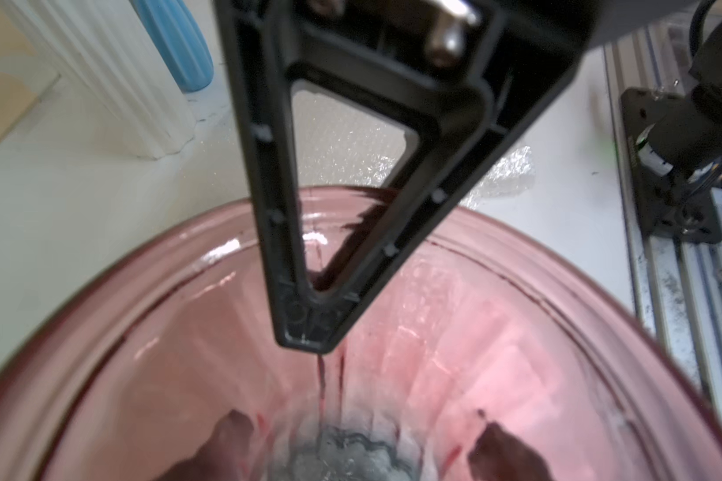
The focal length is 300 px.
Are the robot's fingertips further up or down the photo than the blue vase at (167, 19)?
down
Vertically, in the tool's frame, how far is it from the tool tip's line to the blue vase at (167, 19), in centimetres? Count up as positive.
16.1
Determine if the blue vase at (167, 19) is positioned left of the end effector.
yes
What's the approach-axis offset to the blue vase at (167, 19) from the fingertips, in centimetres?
31.8
